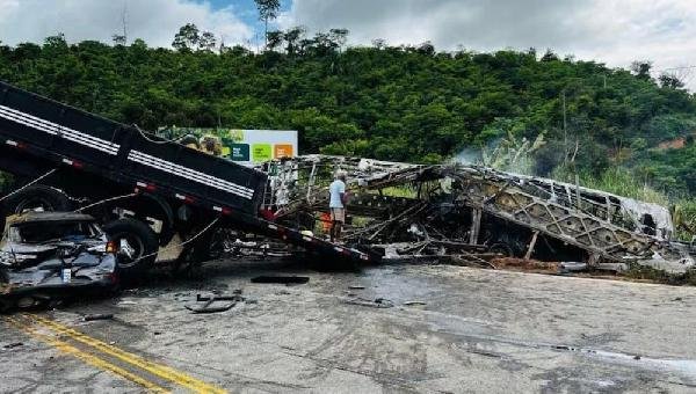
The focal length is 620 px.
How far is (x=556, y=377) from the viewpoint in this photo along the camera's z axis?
5691 mm

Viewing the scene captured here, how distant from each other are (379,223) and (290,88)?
43.8 metres

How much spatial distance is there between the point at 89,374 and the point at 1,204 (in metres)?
6.67

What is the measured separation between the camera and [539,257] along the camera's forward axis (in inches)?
633

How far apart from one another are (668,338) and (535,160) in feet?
107

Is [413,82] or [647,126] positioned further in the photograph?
[413,82]

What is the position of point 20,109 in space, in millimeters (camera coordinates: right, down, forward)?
(-5736, -1533, 10875)

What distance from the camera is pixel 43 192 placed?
1127 centimetres

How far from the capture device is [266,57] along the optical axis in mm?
67688

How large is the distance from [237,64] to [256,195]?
55.6m

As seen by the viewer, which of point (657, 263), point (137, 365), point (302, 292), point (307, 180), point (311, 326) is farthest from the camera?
point (307, 180)

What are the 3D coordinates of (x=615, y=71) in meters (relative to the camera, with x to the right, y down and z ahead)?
(29.05, -13.67, 67.50)

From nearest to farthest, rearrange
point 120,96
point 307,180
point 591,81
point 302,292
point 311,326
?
point 311,326 → point 302,292 → point 307,180 → point 120,96 → point 591,81

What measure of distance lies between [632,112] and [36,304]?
4786cm

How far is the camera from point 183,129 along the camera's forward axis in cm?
3747

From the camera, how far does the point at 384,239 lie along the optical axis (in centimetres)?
1755

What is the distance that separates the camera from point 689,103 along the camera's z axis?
181 ft

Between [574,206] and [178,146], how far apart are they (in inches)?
384

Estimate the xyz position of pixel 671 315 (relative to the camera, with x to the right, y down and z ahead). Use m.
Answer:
(4.59, 1.69, 8.84)

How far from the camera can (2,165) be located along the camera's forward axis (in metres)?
11.3

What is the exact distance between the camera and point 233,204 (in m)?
12.0

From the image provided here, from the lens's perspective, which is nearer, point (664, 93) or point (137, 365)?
point (137, 365)

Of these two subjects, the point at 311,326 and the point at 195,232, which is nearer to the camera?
the point at 311,326
